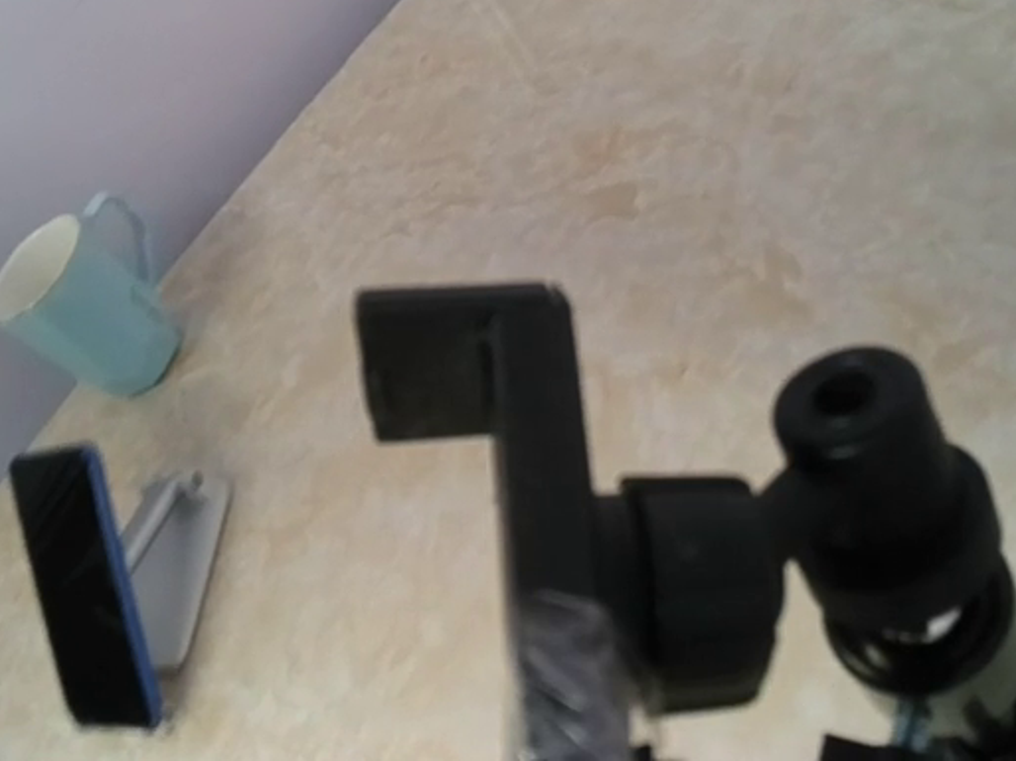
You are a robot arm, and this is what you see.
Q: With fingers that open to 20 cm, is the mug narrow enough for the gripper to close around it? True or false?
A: true
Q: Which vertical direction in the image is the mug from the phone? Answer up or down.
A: up
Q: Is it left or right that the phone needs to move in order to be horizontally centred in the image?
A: right
